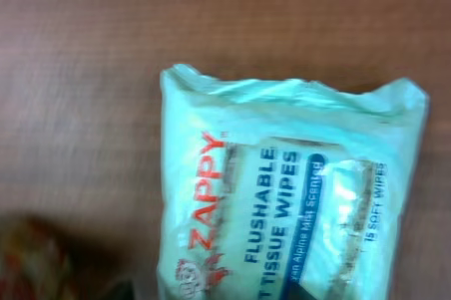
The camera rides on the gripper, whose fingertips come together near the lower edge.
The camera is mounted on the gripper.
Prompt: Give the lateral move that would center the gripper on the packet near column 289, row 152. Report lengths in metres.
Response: 0.020 metres right

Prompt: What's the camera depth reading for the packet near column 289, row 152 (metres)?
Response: 0.080 metres

